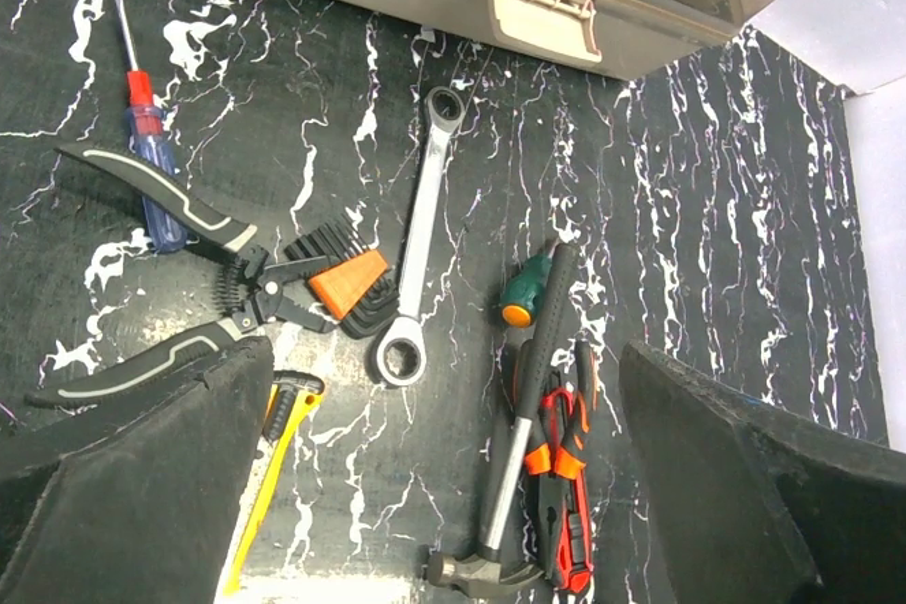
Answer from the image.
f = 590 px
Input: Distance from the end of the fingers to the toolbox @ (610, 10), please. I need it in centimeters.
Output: It's 39.2 centimeters.
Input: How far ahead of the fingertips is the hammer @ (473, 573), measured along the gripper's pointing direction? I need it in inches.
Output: 0.6 inches.
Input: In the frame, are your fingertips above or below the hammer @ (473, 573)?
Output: The fingertips appear above the hammer @ (473, 573) in the frame.
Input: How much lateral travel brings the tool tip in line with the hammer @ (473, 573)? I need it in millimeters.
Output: Should be 16 millimeters to the right.
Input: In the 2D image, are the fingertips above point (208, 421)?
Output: Yes.
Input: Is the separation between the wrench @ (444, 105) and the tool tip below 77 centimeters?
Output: yes
